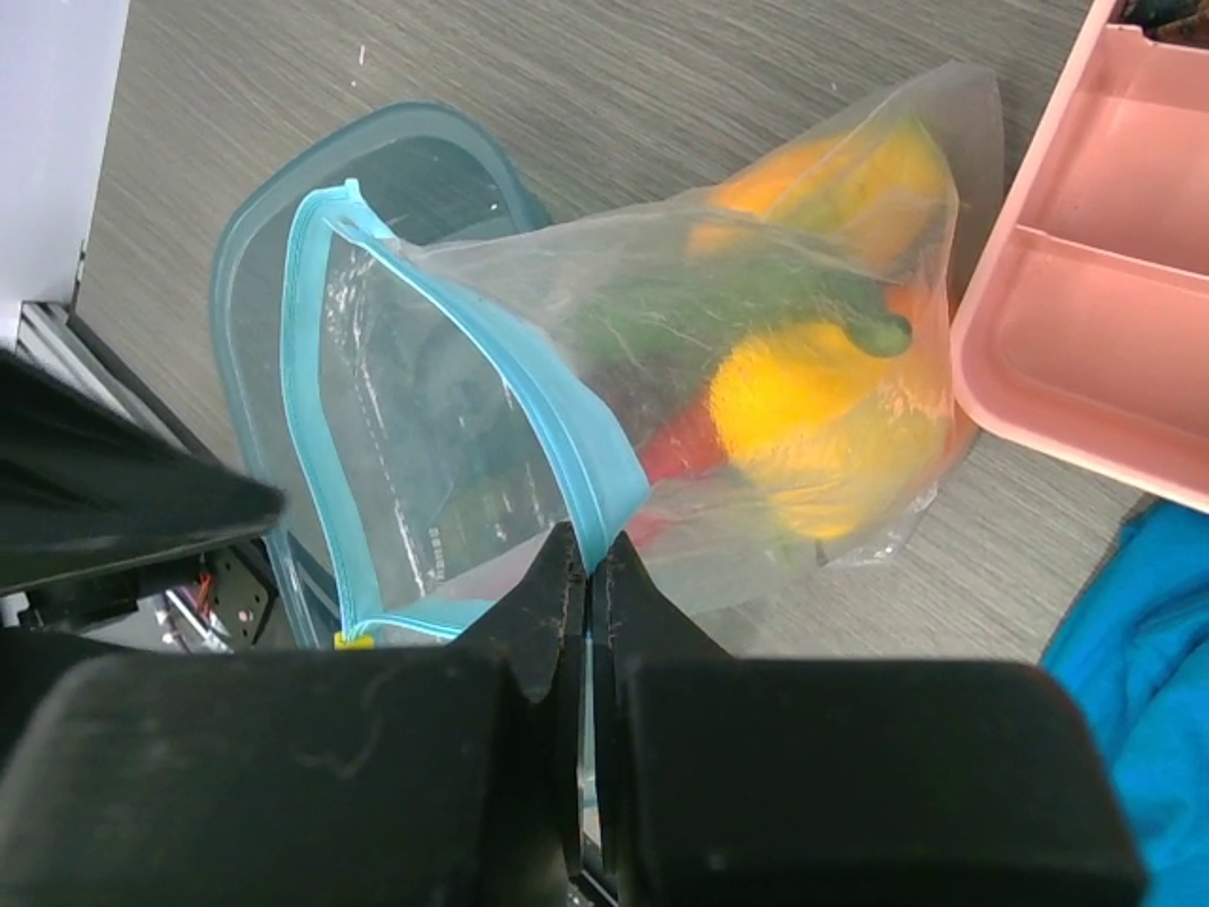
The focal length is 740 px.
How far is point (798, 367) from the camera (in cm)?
24.5
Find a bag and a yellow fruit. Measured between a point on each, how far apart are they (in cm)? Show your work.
Bag: at (707, 369), depth: about 24.0 cm
Yellow fruit: at (820, 420), depth: about 24.8 cm
Difference across the image: about 4.2 cm
Depth difference = 24.8 - 24.0 = 0.8 cm
Straight-line distance = sqrt(difference across the image^2 + depth difference^2) = sqrt(4.2^2 + 0.8^2) = 4.3 cm
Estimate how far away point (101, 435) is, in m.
0.185
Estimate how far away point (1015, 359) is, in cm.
30.8
